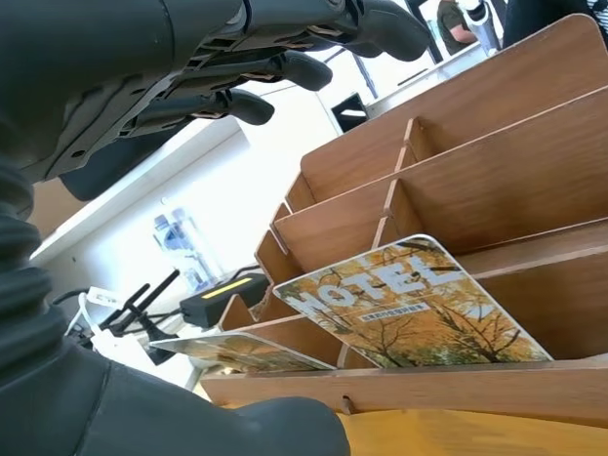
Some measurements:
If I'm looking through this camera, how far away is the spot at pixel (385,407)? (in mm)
132

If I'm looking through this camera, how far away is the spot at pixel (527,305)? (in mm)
121

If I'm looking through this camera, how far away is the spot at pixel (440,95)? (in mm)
215

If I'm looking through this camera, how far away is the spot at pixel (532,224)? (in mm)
178

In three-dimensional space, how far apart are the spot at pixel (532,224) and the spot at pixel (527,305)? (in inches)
2.8

